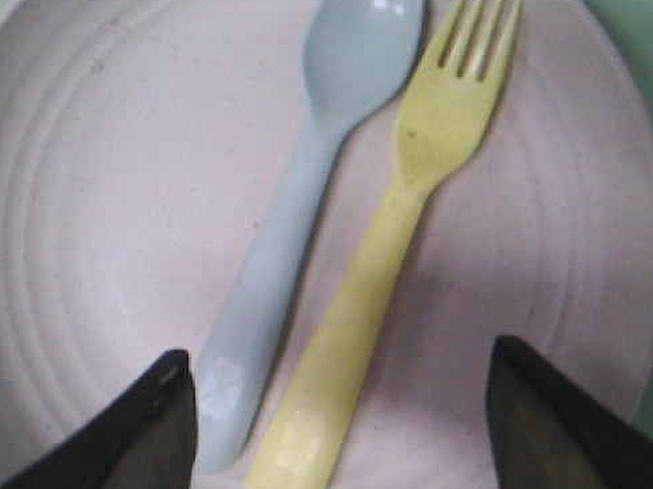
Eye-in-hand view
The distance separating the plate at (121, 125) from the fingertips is 12.4 centimeters.
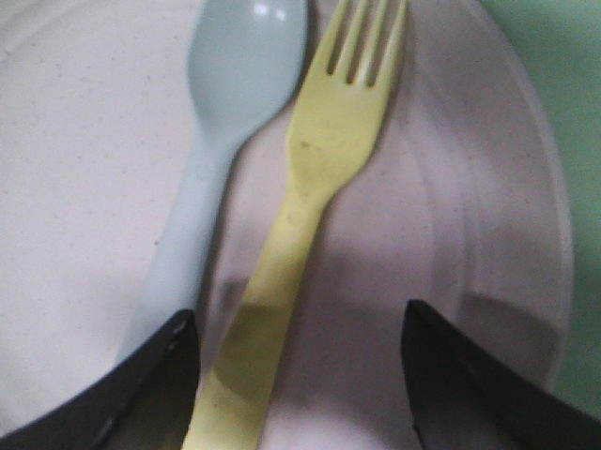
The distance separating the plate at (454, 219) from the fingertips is 5.4 centimeters.
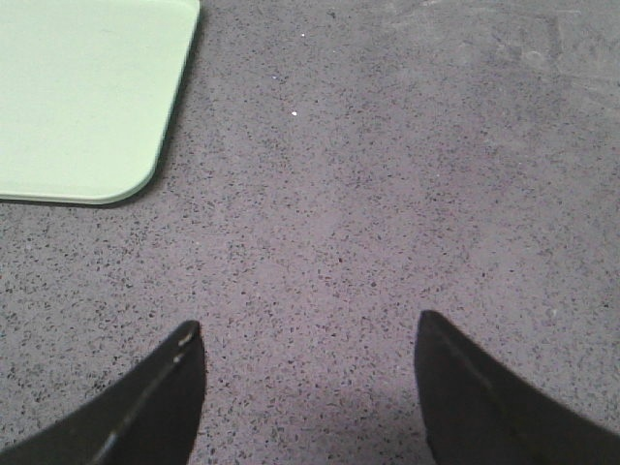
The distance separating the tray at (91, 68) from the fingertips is 38.2 centimeters.
